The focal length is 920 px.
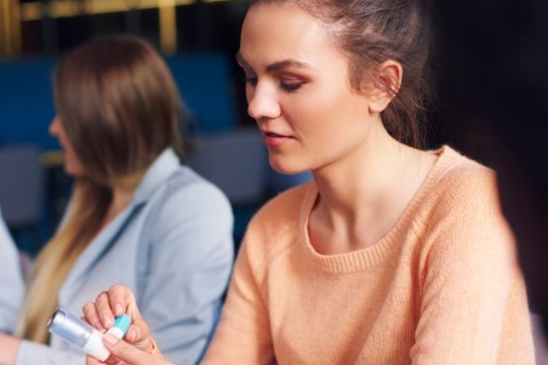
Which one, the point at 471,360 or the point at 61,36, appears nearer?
the point at 471,360

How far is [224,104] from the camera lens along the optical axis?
875cm

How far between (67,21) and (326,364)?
9422 millimetres

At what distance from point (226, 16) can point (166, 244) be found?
8198 mm

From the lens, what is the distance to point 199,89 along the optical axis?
8589mm

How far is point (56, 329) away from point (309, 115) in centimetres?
47

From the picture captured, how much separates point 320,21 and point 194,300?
30.3 inches

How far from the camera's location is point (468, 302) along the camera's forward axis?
3.85ft

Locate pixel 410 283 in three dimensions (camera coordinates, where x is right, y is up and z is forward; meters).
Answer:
(0.19, -0.14, 1.30)

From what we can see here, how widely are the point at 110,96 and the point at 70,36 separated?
8.49 metres

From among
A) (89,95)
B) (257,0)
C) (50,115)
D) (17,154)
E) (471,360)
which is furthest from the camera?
(50,115)

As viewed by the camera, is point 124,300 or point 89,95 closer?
point 124,300

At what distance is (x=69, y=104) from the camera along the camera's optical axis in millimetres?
2148

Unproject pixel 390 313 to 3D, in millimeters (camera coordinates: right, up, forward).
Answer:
(166, -186, 1307)

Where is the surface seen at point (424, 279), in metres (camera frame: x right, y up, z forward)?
(0.21, -0.13, 1.27)

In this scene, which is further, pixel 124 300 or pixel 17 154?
pixel 17 154

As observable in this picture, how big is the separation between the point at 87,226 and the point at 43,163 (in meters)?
3.15

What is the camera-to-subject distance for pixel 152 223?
6.62ft

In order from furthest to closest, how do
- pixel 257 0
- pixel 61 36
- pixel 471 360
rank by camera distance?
pixel 61 36, pixel 257 0, pixel 471 360

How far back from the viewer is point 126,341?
1318 mm

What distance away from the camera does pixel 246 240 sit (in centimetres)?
156

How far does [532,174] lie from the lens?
43 cm

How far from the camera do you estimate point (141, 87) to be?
7.05 feet
